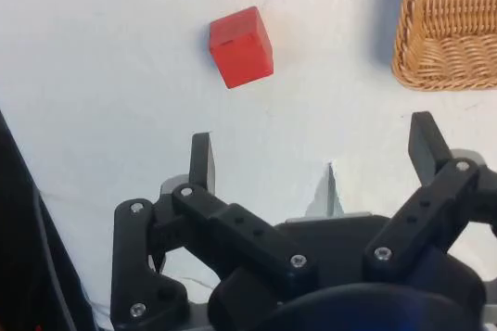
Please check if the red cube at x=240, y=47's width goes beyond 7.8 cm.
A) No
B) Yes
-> A
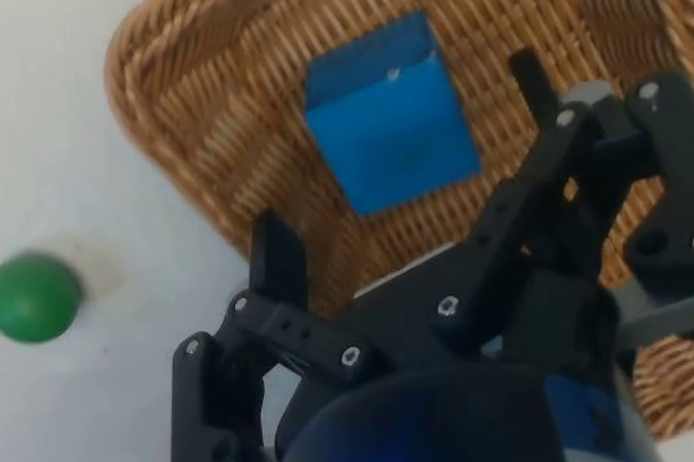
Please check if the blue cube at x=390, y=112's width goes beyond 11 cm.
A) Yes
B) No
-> B
